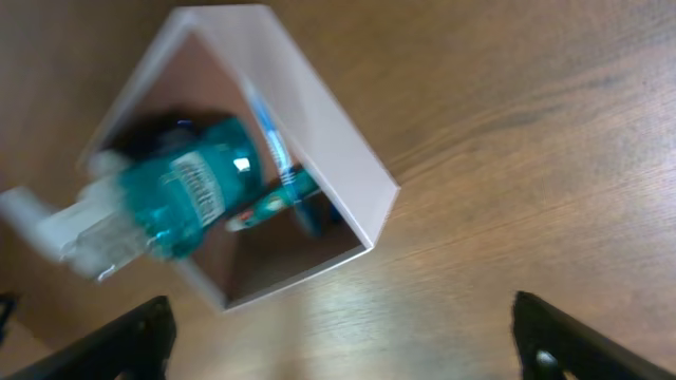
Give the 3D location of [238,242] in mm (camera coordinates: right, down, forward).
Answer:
(-109, 60, 385)

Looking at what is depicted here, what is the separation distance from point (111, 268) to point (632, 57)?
0.347 m

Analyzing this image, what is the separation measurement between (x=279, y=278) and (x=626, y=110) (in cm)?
28.6

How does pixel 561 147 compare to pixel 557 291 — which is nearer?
pixel 561 147

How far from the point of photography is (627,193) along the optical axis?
9.68 inches

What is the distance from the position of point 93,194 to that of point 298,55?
0.628 feet

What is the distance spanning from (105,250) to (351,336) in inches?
12.29

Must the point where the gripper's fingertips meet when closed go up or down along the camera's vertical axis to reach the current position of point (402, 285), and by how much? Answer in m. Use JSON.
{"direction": "down", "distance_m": 0.067}

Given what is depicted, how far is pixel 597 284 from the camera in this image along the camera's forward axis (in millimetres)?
285

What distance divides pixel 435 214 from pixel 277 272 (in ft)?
0.507

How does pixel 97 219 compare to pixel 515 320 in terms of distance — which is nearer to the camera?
pixel 515 320

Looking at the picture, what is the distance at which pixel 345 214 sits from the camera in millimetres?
227

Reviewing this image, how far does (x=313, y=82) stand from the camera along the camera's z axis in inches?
10.93

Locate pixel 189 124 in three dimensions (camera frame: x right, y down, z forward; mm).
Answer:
(-149, -67, 349)

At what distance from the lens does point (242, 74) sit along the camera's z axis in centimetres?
20.7

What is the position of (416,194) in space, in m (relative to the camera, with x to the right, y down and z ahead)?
(0.073, 0.005, 0.305)

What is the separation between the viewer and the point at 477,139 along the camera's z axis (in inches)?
10.42

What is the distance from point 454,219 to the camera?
0.994 feet

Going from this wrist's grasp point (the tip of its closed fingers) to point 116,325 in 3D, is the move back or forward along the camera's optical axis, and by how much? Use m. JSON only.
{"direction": "back", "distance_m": 0.020}

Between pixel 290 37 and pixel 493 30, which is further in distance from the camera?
pixel 290 37

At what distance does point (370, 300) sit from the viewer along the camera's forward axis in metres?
0.387

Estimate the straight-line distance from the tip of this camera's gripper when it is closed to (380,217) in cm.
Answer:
16.6

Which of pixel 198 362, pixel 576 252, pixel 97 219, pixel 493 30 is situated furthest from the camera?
pixel 198 362

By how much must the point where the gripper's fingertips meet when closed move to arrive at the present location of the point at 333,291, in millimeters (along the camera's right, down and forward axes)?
(-2, 85, 306)

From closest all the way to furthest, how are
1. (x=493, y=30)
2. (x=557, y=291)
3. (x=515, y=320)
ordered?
(x=515, y=320), (x=493, y=30), (x=557, y=291)

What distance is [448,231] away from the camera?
1.020 feet

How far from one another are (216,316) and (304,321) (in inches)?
6.20
